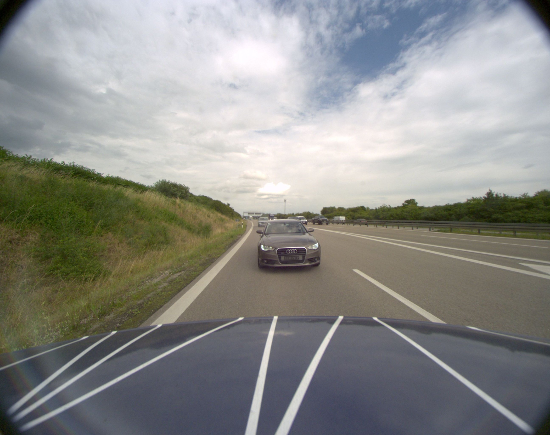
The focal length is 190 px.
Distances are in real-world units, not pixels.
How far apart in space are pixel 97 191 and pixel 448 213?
48.4 m

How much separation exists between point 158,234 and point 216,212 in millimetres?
35333

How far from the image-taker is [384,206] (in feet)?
246

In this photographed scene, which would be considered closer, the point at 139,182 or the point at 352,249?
the point at 352,249

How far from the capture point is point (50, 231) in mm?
6319

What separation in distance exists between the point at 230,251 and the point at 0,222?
7313 millimetres

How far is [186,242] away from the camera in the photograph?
45.7ft

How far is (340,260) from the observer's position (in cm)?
726

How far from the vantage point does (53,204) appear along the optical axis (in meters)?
7.50

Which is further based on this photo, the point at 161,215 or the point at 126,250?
the point at 161,215

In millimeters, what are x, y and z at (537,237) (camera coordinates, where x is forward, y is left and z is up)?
(12810, -17338, -1195)

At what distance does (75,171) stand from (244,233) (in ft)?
60.0

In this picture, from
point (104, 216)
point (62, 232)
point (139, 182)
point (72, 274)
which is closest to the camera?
point (72, 274)

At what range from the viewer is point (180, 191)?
158 feet

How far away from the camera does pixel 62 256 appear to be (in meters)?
5.71

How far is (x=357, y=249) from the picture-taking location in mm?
9567

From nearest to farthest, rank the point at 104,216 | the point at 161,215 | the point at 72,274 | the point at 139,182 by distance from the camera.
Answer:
the point at 72,274
the point at 104,216
the point at 161,215
the point at 139,182

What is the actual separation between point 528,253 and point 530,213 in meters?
29.5

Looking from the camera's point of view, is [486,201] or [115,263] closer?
[115,263]

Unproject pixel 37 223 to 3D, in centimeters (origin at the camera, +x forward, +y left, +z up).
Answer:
(680, 842, -14)

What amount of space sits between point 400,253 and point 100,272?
1105 cm

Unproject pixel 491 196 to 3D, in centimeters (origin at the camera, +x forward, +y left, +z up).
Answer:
(2999, -3344, 356)

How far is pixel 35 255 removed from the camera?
5.53 metres
